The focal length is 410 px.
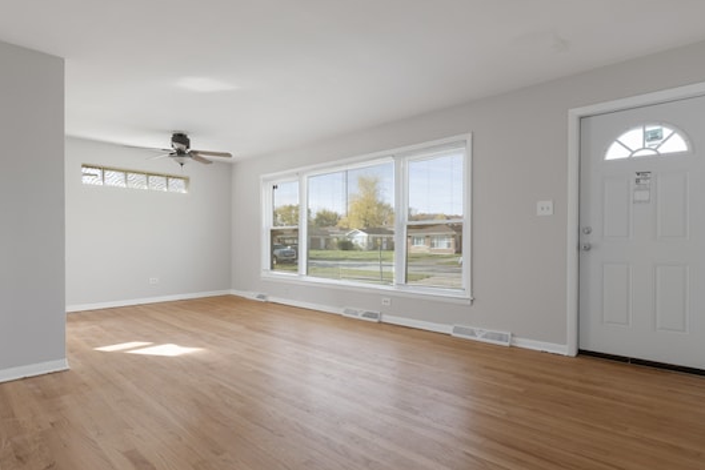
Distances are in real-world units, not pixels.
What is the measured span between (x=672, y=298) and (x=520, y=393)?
1616 millimetres

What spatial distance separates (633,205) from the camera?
3463mm

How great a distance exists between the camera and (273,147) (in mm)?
6665

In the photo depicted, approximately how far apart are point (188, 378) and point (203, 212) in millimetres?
5057

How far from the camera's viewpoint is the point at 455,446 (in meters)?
2.03

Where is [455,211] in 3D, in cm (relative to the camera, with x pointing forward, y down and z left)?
(470, -27, -119)

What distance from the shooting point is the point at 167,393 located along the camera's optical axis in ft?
9.18

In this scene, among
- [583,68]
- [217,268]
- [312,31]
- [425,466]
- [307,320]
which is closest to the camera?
[425,466]

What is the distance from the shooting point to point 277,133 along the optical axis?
5837mm

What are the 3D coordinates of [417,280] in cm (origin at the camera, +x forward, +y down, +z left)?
(507, 58, -83)

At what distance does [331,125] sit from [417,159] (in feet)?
4.10

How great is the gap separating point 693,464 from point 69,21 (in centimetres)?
454

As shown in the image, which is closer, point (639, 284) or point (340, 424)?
point (340, 424)

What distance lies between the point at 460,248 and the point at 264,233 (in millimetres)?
3898

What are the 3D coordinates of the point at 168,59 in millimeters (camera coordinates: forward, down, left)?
(3496, -1467, 1538)

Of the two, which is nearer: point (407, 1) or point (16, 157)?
point (407, 1)

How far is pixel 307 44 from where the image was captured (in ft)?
10.5

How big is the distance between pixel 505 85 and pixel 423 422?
10.7ft

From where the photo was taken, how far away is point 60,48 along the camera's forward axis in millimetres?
3315

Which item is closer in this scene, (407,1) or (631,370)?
(407,1)

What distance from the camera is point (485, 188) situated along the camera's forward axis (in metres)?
4.34

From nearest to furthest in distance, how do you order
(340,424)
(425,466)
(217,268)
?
1. (425,466)
2. (340,424)
3. (217,268)

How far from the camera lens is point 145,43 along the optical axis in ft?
10.6
